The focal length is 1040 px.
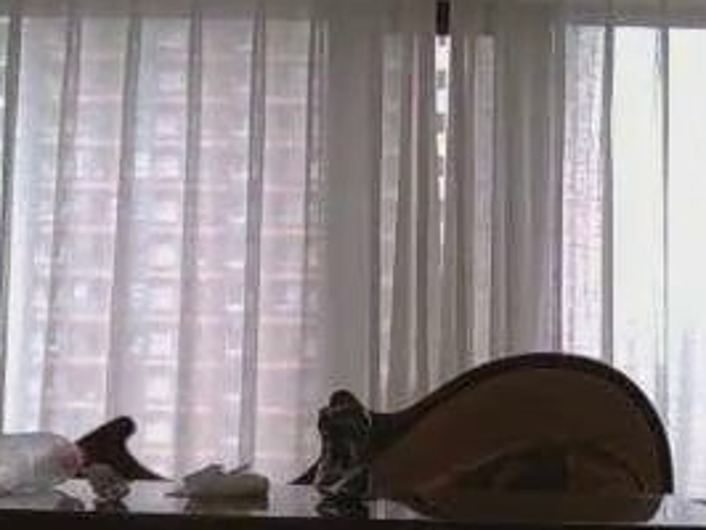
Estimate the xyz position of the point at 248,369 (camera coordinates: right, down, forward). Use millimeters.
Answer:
(-307, 314, 3069)

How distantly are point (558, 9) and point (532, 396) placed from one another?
4.500 ft

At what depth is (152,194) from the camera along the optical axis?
3159 mm

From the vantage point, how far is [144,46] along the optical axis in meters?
3.230

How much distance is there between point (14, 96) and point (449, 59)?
131.4cm

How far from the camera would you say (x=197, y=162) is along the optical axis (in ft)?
10.400

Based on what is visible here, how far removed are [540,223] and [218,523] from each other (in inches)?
93.10

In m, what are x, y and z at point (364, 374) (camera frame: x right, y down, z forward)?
(0.037, 0.328, 3.047)

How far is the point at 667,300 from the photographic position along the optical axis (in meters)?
3.068

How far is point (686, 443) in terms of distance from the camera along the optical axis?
2991 millimetres

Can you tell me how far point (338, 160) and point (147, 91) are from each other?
2.005ft

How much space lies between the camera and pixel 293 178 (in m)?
3.156

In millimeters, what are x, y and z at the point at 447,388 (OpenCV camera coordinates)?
(226, 297, 2460)

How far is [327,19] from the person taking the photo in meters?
3.228

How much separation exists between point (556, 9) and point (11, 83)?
165.6 centimetres

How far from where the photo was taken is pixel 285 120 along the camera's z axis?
3.183 meters

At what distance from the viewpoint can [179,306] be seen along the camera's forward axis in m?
3.104
